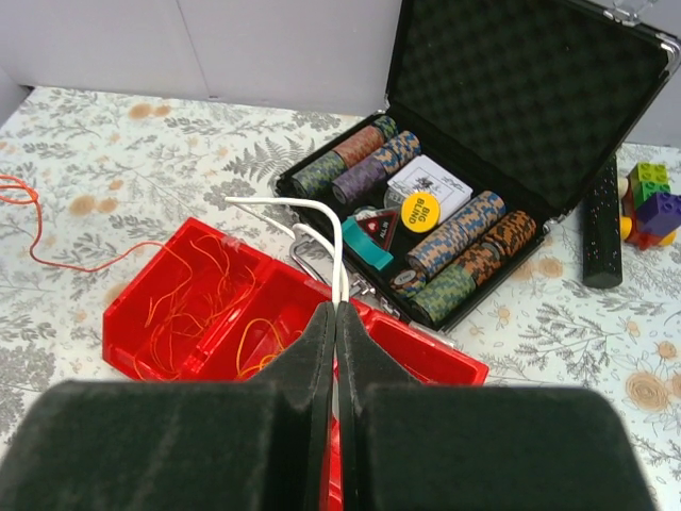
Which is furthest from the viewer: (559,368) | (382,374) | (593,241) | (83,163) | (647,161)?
(83,163)

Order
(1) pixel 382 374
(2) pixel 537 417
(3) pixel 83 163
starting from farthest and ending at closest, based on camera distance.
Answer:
(3) pixel 83 163 > (1) pixel 382 374 > (2) pixel 537 417

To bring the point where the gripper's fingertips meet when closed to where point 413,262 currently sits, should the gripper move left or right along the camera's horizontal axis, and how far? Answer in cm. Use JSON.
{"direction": "right", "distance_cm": 8.5}

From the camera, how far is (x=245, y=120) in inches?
26.61

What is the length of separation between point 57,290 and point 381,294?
1.384 ft

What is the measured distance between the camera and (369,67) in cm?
60.5

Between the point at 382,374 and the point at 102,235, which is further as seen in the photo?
the point at 102,235

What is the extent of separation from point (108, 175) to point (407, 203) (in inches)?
18.10

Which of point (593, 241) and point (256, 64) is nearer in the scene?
point (593, 241)

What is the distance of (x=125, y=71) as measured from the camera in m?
0.706

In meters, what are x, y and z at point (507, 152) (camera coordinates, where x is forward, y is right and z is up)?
(0.508, 0.203, 0.131)

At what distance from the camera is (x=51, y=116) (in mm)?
723

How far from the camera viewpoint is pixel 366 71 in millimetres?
613

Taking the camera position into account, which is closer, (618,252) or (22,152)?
(618,252)

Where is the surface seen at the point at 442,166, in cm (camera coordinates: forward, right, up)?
(55.8, 13.5, 12.5)

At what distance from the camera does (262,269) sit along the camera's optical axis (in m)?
0.440

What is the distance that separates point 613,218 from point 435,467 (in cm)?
56.5

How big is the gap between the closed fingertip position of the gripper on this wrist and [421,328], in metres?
0.260

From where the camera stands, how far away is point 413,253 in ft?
1.560

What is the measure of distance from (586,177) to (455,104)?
18.3cm

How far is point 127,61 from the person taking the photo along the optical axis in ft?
2.247

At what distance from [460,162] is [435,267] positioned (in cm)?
16.4

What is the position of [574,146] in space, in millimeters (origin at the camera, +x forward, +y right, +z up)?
(440, 248, 121)

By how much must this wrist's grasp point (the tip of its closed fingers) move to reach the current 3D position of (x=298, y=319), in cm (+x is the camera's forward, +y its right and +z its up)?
(34.0, -4.8, -5.1)

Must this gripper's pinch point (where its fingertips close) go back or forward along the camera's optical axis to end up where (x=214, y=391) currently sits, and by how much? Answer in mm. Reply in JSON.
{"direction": "back", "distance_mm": 115}

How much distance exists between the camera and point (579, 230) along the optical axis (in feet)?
1.721

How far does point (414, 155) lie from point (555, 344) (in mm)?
293
